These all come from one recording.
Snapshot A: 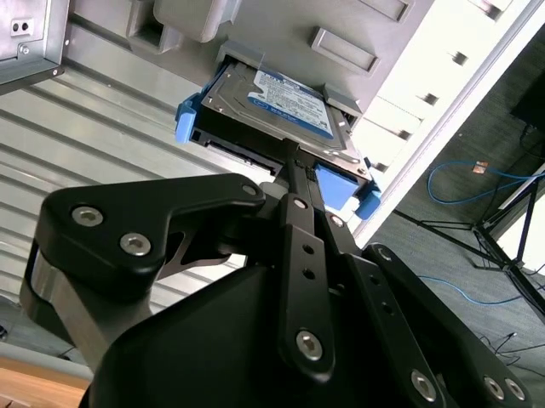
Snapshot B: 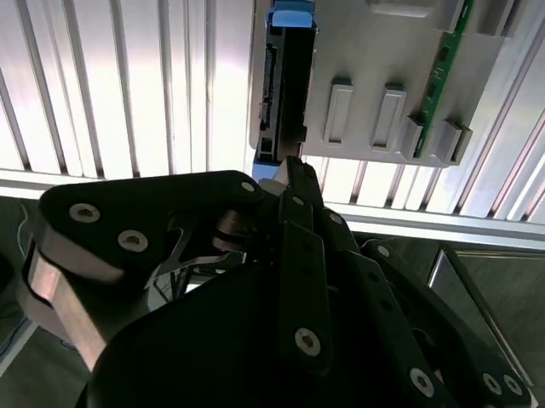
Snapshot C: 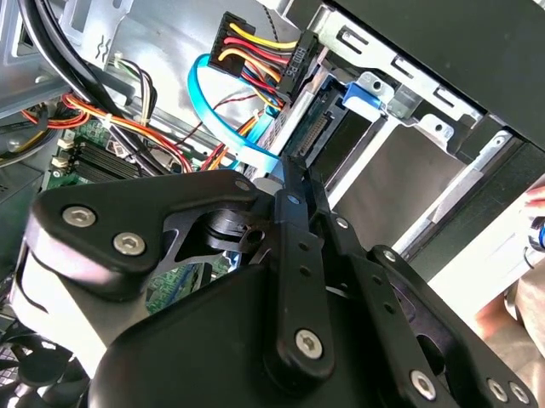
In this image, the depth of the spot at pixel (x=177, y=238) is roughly 0.096 m.
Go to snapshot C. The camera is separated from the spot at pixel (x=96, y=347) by 0.062 m.
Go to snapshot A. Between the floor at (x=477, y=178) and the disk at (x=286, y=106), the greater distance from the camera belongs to the floor.
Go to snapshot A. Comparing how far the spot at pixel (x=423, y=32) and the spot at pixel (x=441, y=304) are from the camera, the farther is the spot at pixel (x=423, y=32).
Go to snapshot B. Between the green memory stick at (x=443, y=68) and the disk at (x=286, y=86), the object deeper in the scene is the green memory stick.
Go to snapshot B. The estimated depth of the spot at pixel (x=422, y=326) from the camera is 0.098 m.
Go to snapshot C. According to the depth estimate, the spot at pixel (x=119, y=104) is 0.296 m from the camera.
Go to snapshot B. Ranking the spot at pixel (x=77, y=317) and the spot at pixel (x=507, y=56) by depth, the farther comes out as the spot at pixel (x=507, y=56).
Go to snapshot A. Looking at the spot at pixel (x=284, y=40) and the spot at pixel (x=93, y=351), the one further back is the spot at pixel (x=284, y=40).
